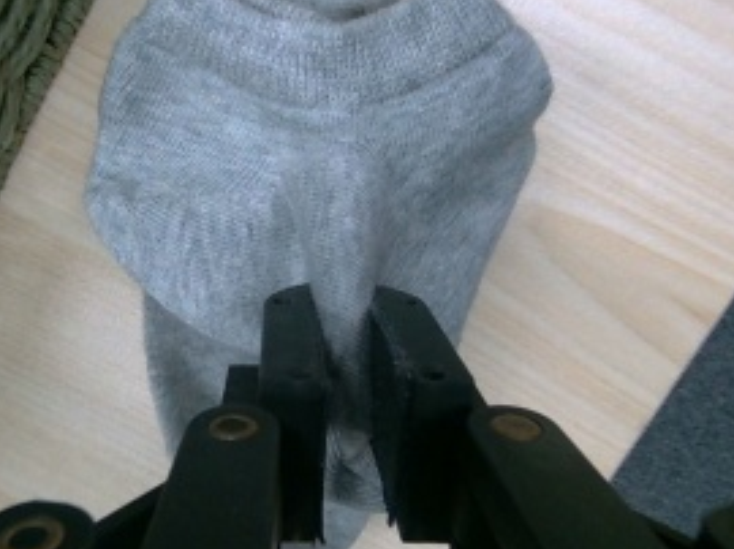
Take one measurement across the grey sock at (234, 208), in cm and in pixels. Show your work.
True span ≈ 8.5 cm
Edges: (96, 151), (471, 305)
Apparent span = √((471 − 96)² + (305 − 151)²) = 405 px
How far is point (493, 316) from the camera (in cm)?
16.0
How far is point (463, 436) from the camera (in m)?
0.073
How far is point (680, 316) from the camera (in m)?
0.156
